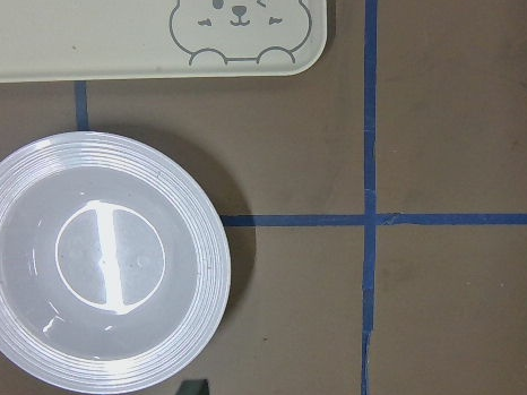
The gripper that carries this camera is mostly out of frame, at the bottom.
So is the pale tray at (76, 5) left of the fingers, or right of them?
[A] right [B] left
[B]
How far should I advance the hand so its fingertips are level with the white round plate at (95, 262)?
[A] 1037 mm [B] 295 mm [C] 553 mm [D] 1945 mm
[B]
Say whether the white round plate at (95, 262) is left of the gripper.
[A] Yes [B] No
[A]
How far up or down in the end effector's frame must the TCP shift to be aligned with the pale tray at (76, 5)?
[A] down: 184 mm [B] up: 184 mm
[B]
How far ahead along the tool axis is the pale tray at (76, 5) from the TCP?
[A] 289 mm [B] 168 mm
[A]
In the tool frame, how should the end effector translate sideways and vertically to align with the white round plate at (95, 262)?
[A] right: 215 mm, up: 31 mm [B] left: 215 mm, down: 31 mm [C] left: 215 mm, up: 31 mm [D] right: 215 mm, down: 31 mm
[B]
